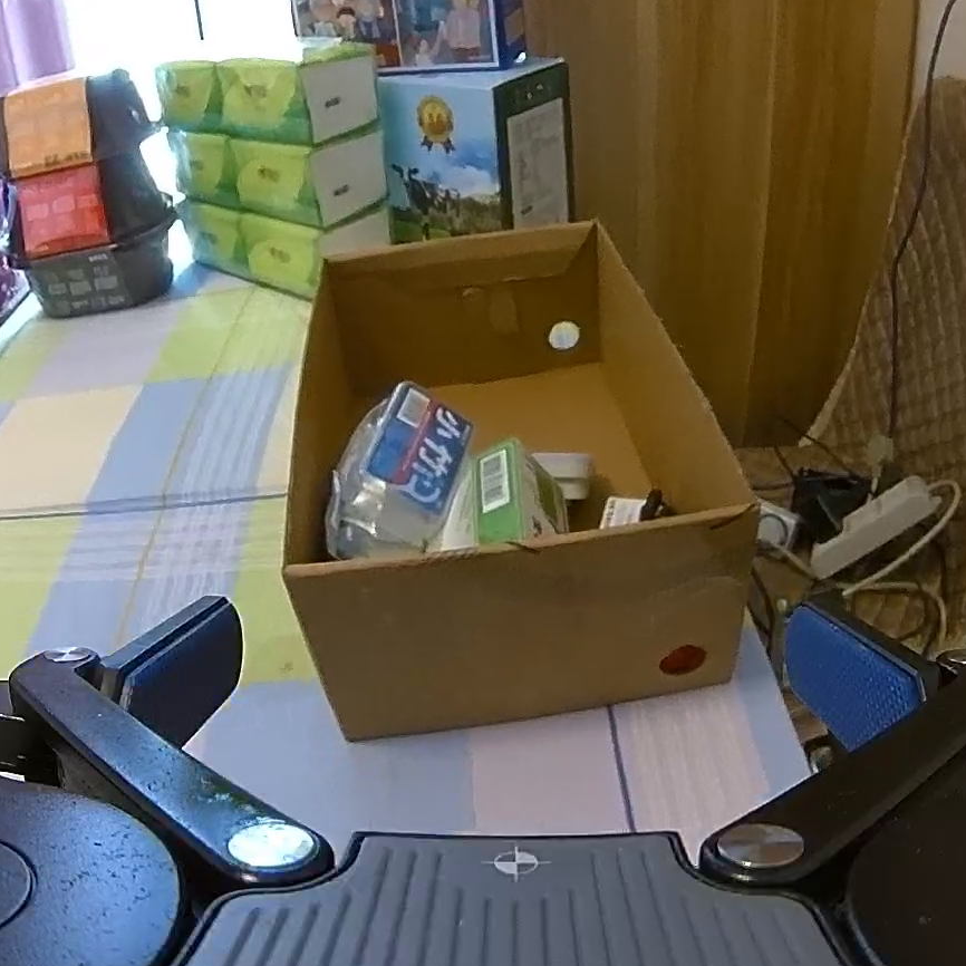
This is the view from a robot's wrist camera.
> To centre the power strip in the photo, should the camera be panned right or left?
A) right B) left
A
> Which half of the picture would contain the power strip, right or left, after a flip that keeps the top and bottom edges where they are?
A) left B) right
A
